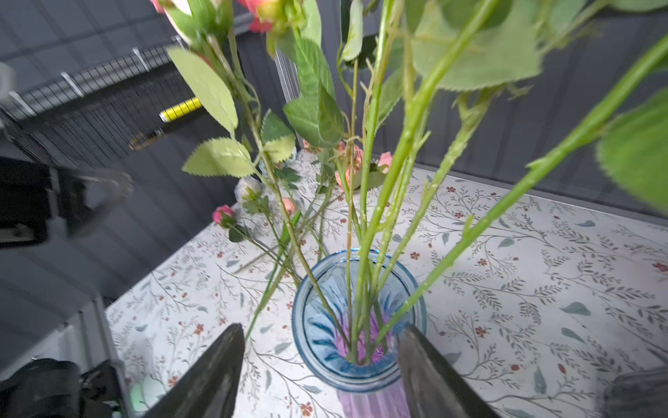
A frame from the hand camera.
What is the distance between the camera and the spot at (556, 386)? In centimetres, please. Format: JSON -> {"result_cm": 27.8}
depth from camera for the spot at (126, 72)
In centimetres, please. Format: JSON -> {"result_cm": 47.0}
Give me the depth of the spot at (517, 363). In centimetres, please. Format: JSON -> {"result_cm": 30.0}
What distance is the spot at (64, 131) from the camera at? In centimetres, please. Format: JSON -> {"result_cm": 43.9}
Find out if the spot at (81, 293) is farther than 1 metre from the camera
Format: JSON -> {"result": false}
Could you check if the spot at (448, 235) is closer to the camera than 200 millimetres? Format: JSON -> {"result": false}
